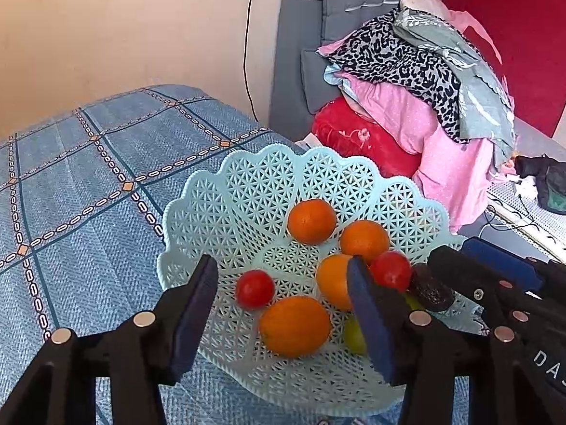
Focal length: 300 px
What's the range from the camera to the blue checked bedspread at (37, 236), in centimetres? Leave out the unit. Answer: 20.4
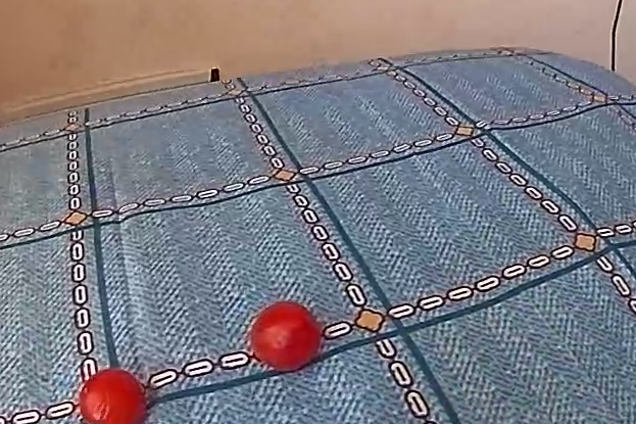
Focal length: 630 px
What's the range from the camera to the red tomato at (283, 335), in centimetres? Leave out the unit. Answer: 25.4
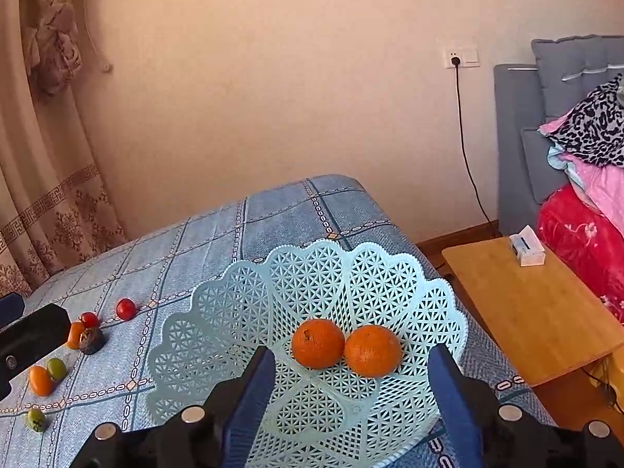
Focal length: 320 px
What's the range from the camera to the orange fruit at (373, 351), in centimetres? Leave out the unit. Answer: 20.7
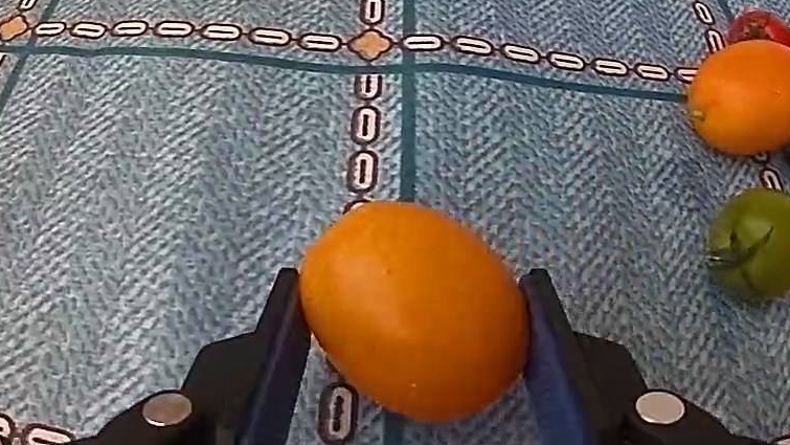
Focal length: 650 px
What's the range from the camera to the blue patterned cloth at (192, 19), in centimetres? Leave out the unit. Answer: 20.1
